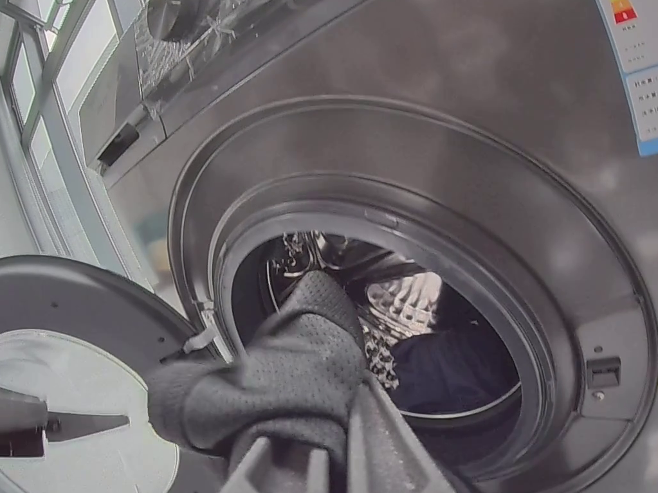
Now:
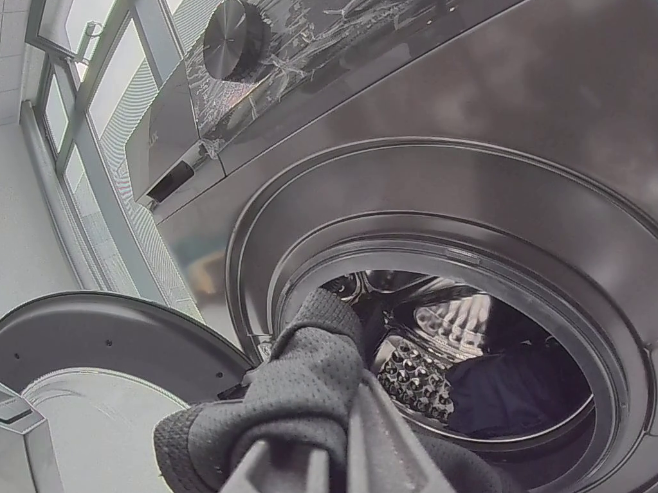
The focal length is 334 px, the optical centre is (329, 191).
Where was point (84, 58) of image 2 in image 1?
[53, 27]
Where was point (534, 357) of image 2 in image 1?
[478, 335]
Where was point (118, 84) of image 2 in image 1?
[87, 55]
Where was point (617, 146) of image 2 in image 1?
[533, 109]
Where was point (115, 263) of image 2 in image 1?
[79, 240]
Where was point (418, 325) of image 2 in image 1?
[369, 302]
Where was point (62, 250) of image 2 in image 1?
[26, 226]
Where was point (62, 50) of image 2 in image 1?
[31, 18]
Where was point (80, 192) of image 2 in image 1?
[46, 166]
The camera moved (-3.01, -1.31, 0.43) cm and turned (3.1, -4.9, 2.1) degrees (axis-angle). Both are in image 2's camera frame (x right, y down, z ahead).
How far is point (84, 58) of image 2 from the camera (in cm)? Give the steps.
Same point in image 1: (53, 27)
Lens distortion: too large to triangulate
Depth ~ 198.2 cm
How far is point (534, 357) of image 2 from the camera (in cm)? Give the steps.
Same point in image 1: (478, 335)
Lens distortion: too large to triangulate
Depth ~ 36.5 cm
